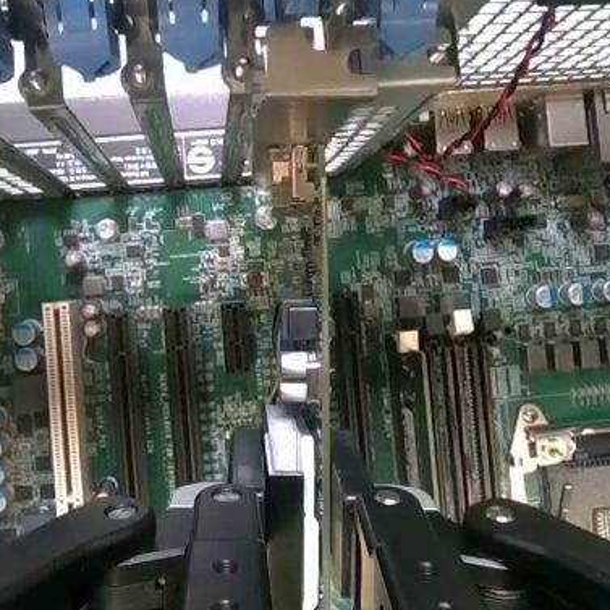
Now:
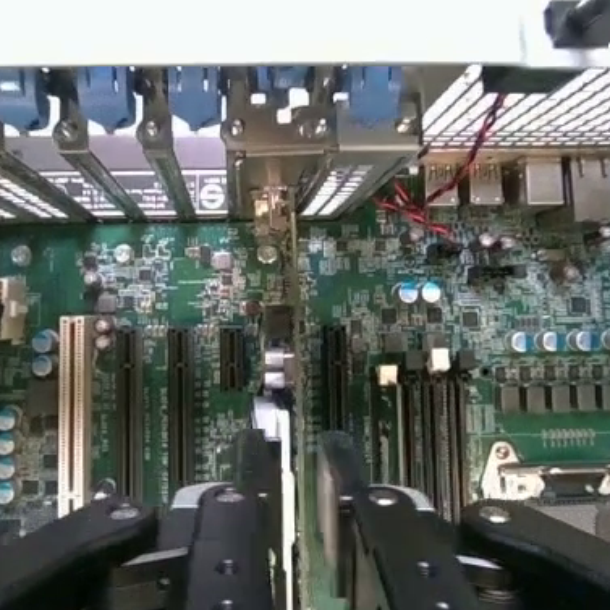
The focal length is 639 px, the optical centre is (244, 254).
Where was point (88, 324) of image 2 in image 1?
[73, 310]
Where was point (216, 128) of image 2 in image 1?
[216, 70]
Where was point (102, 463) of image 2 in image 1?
[101, 460]
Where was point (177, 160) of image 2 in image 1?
[169, 114]
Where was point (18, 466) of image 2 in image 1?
[8, 471]
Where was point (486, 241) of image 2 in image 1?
[503, 191]
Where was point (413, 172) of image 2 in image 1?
[424, 118]
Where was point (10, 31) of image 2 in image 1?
out of view
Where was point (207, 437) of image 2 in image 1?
[214, 423]
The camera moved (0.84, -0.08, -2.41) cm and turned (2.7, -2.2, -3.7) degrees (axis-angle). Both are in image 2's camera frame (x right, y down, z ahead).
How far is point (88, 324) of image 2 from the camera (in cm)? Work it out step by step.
Same point in image 1: (73, 310)
Lens distortion: small
Without the rotation = (73, 310) rotated by (-2.7, 2.2, 3.7) degrees = (94, 329)
Disparity in x = 94 - 88 = 6 px, too small to triangulate
Estimated depth ≈ 24.8 cm
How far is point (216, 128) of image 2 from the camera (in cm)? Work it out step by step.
Same point in image 1: (216, 70)
Lens distortion: small
Without the rotation = (216, 70) rotated by (-2.7, 2.2, 3.7) degrees = (252, 102)
Disparity in x = 252 - 216 = 36 px
Pixels from centre = 252 - 244 = 8 px
Depth = (focal length * move right - pixels from centre * move ahead) / disparity = (639 * 0.84 - 8 * (-2.41)) / 36 = (536.76 - (-19.28)) / 36 = 556.04 / 36 = 15.4 cm
